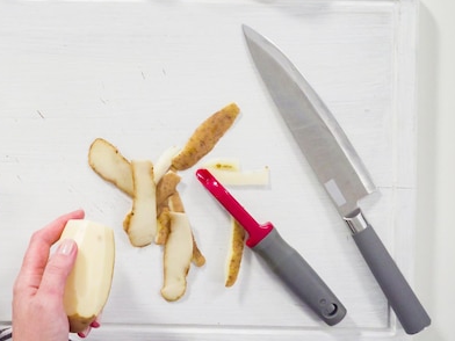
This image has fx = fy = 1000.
width of the gray knife handle seen at column 390, row 278 in scene	2.3 cm
the potato peel seen at column 177, row 256 length	8.3 cm
real length of the peeled potato seen at column 88, row 271	9.5 cm
